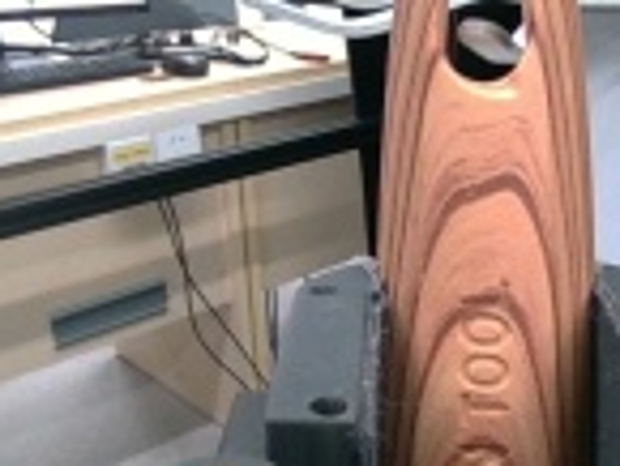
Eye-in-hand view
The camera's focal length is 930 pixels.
[request] Say the depth of the wooden handle at (485,335). [metres] Roughly is fine. Digits only.
[reply] 0.1
[request] Say the depth of the surface at (215,284). [metres] Roughly is fine. Digits only.
[reply] 1.7
[request] Say the depth of the surface at (44,104). [metres] Roughly is fine. Digits only.
[reply] 1.5
[request] Say the depth of the surface at (211,215). [metres] Roughly is fine. Digits only.
[reply] 1.7
[request] Say the depth of the surface at (540,23). [metres] Roughly is fine. Digits only.
[reply] 0.1
[request] Say the depth of the surface at (130,262). [metres] Roughly is fine. Digits only.
[reply] 1.6
[request] Compute the depth of the surface at (506,348) in camera coordinates. [metres] Roughly is fine. Digits only.
[reply] 0.1
